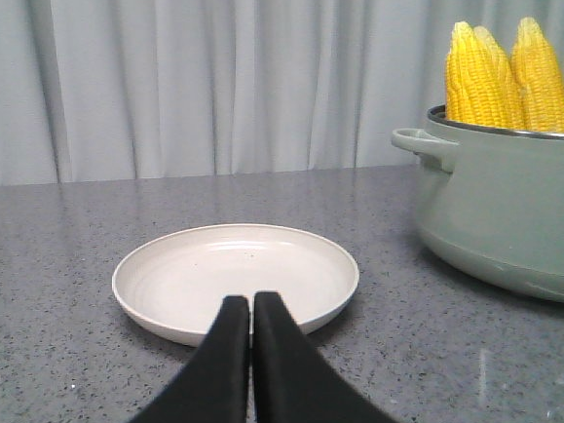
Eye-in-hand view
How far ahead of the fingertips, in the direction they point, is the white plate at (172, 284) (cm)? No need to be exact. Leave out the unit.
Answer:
26
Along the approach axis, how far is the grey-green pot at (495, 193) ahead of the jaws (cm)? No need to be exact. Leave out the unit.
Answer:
24
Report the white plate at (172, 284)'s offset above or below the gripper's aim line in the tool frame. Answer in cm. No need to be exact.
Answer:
down by 14
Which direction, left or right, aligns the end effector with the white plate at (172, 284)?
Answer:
left
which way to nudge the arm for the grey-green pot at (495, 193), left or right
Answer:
right
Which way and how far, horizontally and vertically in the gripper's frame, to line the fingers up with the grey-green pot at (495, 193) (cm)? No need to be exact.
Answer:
right by 19 / down by 5
